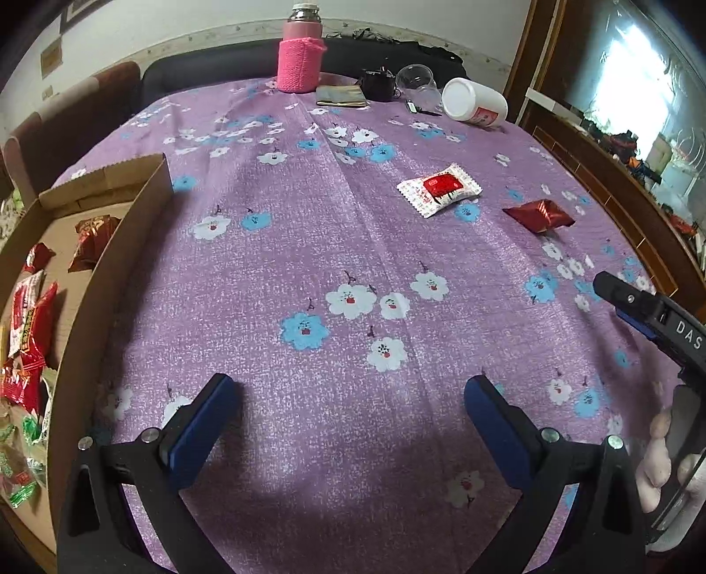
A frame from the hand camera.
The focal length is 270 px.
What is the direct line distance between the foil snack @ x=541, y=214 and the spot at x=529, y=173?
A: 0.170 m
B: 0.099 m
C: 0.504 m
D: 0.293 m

A

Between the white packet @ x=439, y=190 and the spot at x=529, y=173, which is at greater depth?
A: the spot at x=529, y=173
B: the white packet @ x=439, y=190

A

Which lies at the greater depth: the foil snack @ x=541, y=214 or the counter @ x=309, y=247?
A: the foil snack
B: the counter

A

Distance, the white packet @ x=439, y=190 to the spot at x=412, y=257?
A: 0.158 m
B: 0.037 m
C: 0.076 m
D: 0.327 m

C

